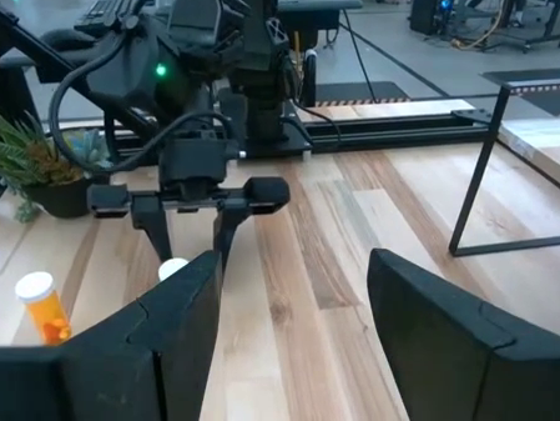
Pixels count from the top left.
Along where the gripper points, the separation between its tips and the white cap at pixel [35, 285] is seventeen centimetres.
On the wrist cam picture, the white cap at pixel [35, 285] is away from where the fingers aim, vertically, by eleven centimetres down.
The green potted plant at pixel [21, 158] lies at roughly forty-two centimetres from the camera.
